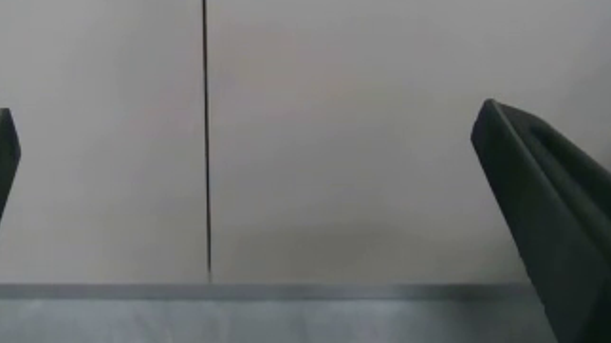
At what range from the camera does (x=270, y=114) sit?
51.5 centimetres

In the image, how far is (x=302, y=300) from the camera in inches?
31.91

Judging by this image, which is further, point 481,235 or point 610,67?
point 481,235

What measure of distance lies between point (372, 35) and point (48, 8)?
24.0 cm

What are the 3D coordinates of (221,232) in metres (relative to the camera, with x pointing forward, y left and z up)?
(0.619, 0.087, -0.061)

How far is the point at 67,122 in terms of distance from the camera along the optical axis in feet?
1.61

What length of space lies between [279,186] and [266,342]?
0.27 meters

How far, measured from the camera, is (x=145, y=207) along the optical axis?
1.898ft

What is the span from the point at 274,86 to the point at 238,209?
0.501ft

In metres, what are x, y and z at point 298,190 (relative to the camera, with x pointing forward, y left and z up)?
(0.588, 0.009, -0.017)

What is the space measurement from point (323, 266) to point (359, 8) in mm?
316

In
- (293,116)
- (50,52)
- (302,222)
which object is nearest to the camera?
(50,52)

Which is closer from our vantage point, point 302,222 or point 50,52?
point 50,52

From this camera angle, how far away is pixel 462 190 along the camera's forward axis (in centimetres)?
61.7

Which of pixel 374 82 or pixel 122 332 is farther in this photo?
pixel 122 332

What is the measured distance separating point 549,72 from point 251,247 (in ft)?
1.04

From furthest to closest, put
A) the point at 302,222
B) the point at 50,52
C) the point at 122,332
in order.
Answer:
1. the point at 122,332
2. the point at 302,222
3. the point at 50,52

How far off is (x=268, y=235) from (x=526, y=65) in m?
0.28

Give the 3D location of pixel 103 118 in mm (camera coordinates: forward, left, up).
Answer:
(493, 169, 45)

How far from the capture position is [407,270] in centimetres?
70.3

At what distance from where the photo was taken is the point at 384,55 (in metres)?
0.49

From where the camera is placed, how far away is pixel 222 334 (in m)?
0.76

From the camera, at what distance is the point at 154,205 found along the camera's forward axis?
22.76 inches
